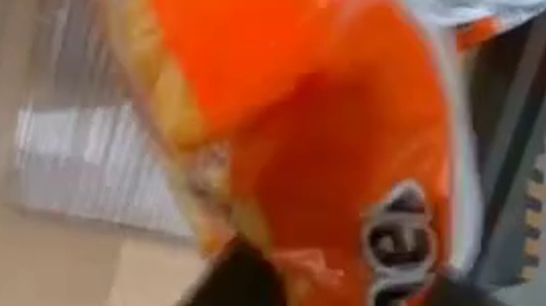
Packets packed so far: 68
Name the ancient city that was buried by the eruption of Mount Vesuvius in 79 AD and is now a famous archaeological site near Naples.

The city was Pompeii.

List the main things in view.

Orange packet, clear or whitish plastic wrapping, dark gripper tips

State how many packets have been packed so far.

68 packets

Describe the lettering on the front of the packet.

White letters with dark outlines

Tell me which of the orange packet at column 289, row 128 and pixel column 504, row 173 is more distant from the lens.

pixel column 504, row 173

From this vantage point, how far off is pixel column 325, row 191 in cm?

7.3

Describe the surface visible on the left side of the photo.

It is a plain beige or tan surface, blurred by motion.

